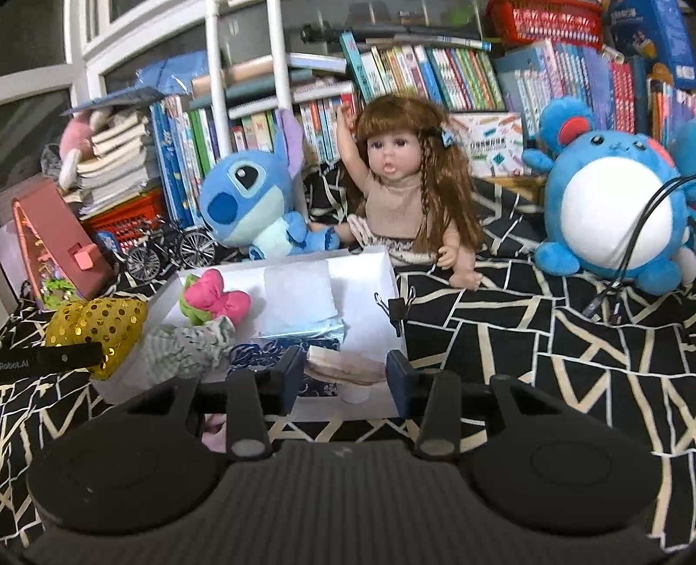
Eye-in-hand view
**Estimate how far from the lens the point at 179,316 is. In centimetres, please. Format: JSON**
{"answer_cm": 38.2}

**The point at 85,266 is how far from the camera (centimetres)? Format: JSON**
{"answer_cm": 46.1}

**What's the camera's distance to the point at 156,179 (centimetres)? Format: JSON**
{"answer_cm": 48.8}

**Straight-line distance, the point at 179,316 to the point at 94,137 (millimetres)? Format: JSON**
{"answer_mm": 461}

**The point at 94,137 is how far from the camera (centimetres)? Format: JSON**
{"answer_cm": 47.1}

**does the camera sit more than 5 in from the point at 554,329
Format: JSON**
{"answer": true}

